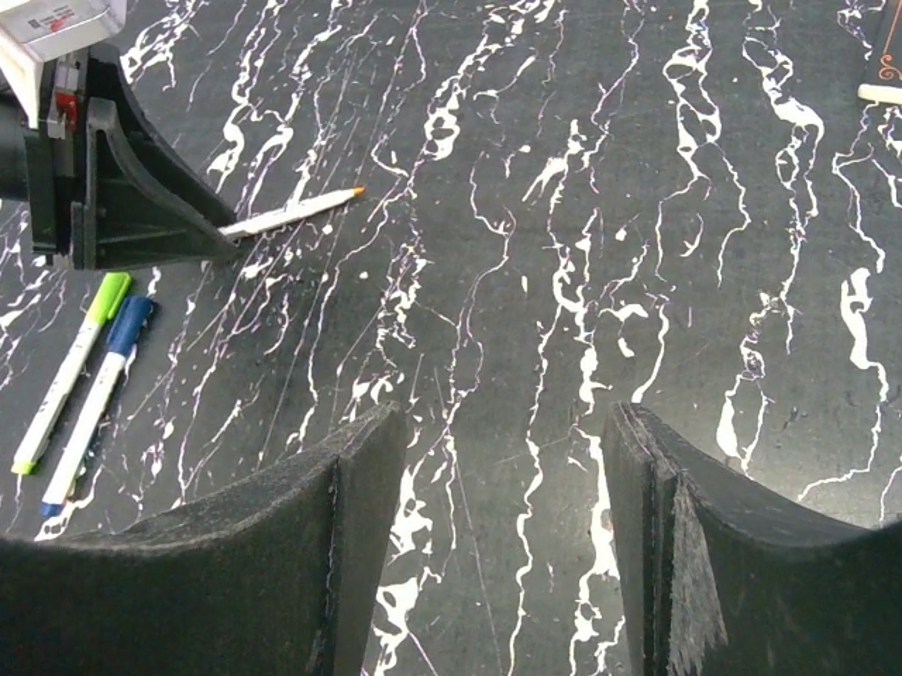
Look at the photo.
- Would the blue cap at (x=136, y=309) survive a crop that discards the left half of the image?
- no
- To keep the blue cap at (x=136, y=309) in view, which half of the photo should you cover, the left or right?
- right
